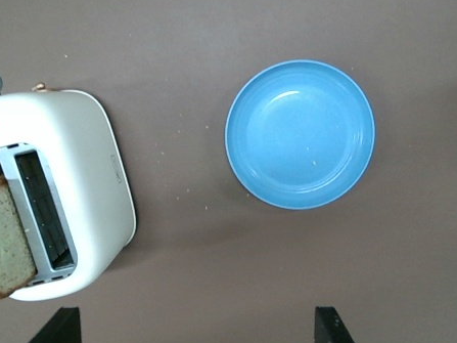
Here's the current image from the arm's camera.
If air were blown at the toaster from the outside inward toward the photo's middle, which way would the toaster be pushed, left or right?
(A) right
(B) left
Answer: (A)
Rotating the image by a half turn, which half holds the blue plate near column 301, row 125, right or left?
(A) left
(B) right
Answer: (A)
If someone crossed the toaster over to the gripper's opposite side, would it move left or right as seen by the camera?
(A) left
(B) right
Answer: (B)
